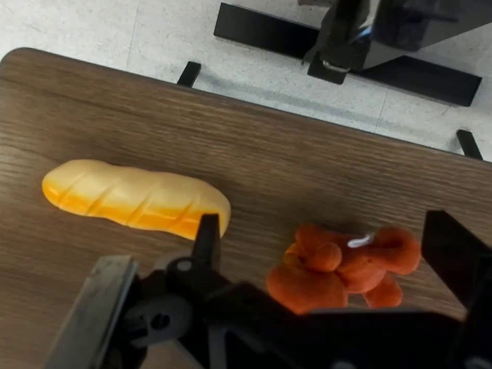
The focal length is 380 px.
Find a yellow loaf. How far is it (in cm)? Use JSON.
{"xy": [151, 200], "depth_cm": 19.7}
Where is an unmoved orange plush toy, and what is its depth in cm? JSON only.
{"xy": [335, 265], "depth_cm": 17.1}
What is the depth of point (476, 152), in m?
0.843
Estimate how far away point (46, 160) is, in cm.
22.0
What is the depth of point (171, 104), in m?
0.213
